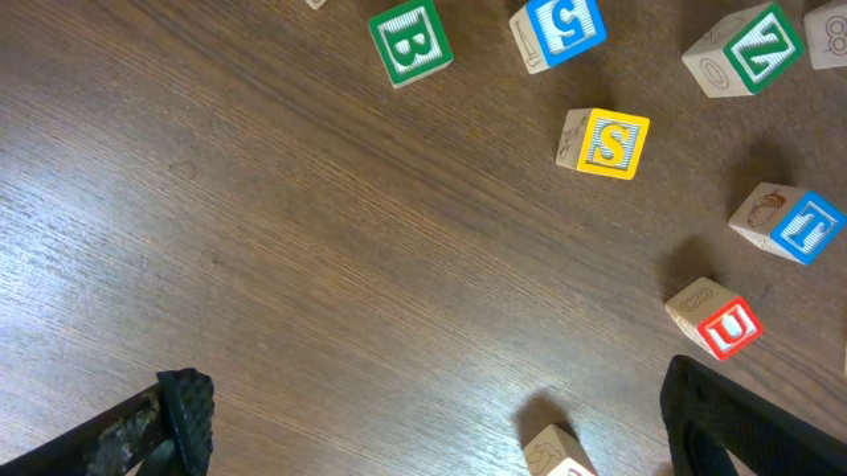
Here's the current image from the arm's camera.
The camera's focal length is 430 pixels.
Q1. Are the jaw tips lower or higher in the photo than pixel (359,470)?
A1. Higher.

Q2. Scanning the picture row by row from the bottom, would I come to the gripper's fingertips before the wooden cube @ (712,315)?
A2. Yes.

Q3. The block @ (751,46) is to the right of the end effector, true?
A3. Yes.

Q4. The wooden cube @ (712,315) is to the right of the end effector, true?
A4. Yes.

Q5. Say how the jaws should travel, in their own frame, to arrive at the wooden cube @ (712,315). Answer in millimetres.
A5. right by 160 / down by 69 / forward by 122

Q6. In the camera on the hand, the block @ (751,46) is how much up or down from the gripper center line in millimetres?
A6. up by 65

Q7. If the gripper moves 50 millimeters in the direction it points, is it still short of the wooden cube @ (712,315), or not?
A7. Yes.

